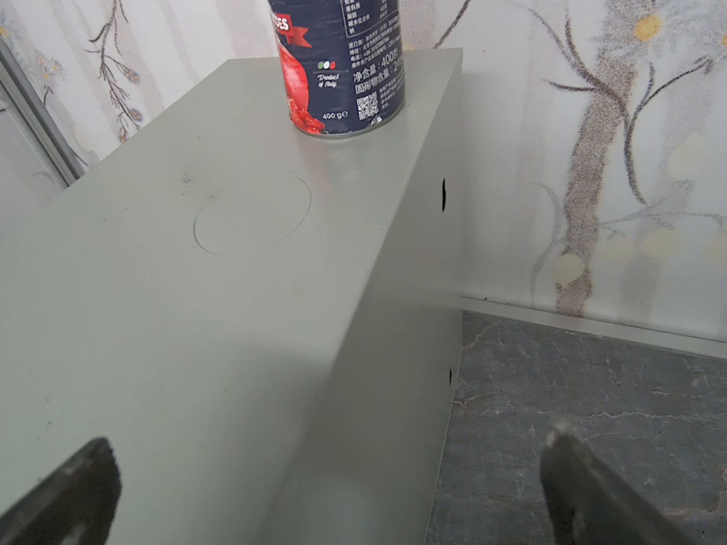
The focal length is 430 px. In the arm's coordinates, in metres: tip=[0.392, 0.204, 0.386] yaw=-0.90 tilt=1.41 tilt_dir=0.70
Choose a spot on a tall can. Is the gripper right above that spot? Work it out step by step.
Tall can: at (323, 16)
Going straight down, the gripper lands at: (347, 517)
Error right in the image ≈ 0.009 m, ignoring height (the point only appears left of the landing spot because of the viewpoint)
Error up in the image ≈ 0.178 m
Image right, in the arm's axes = (cos(yaw), sin(yaw)) = (cos(-0.90), sin(-0.90)) = (0.622, -0.783)
Image up, in the arm's axes = (-sin(yaw), cos(yaw)) = (0.783, 0.622)
Move = error right × image right + error up × image up = 0.009 × (0.622, -0.783) + 0.178 × (0.783, 0.622) = (0.145, 0.104) m
Target = tip + move = (0.392, 0.204) + (0.145, 0.104) = (0.537, 0.308) m
Distance to move = √(0.145² + 0.104²) = 0.178 m
Lined up (within 0.02 m)? 0.178 ≥ 0.02, so no
